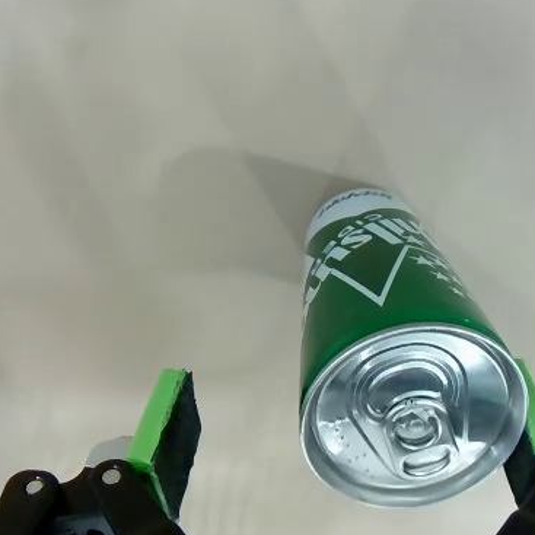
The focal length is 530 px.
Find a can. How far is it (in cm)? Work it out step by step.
Pixel: (384, 309)
Endpoints: (299, 415), (469, 295)
Apparent size = sqrt((469 - 299)**2 + (415 - 295)**2) = 208 px
Actual size ~ 4.7 cm
Depth = focal length * actual size / apparent size = 530 * 4.7 / 208 = 12.0 cm
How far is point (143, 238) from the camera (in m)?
0.228
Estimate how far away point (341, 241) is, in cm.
15.9
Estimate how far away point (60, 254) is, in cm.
22.6
